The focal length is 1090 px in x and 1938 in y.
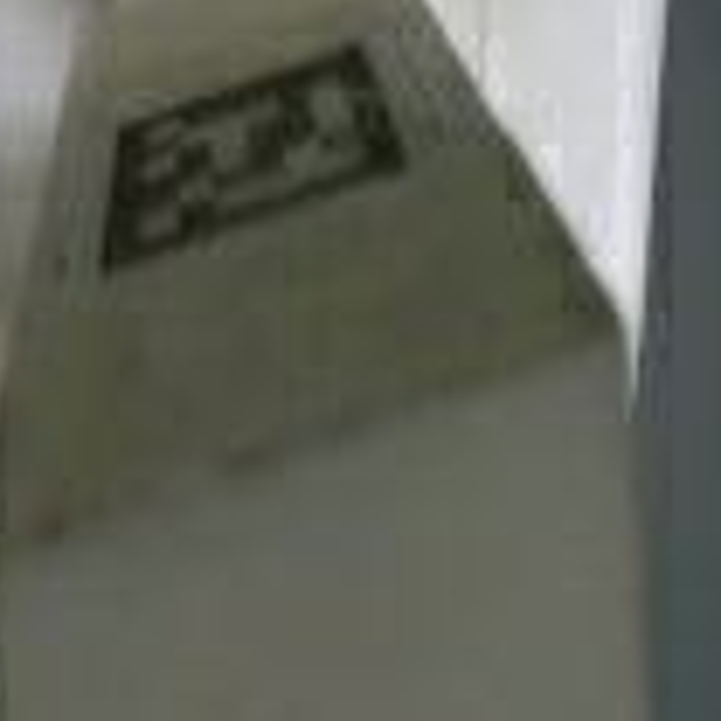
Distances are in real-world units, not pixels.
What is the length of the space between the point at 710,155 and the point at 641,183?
3.9cm

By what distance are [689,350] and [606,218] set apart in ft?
0.161

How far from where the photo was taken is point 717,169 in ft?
0.537

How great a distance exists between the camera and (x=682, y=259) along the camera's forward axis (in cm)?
16.7

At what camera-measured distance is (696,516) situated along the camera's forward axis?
182 mm

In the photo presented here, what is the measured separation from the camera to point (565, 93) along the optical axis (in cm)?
12.3

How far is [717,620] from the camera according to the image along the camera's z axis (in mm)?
189

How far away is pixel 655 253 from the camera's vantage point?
16.6 centimetres

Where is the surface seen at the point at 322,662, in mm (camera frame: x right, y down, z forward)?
(-2, 9, 58)

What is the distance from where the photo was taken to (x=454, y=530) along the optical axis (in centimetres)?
5.7

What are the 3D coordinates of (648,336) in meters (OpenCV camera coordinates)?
(0.044, -0.002, 0.170)

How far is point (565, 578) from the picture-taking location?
0.058m

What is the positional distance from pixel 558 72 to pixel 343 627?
7.4 centimetres
